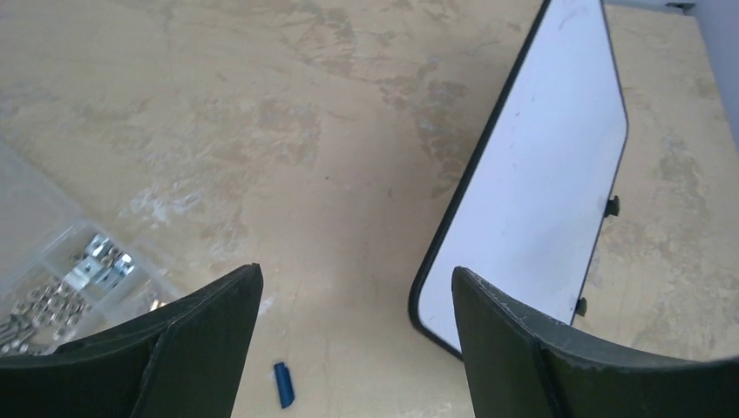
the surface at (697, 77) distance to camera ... 26 inches.
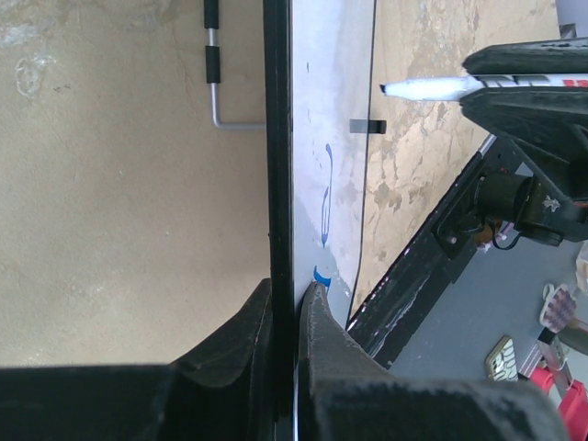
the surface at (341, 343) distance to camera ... 3 inches.
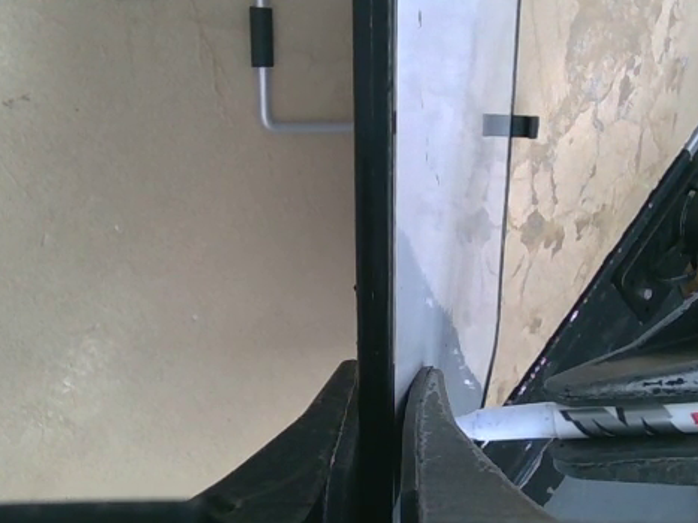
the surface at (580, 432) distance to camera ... 6 inches.
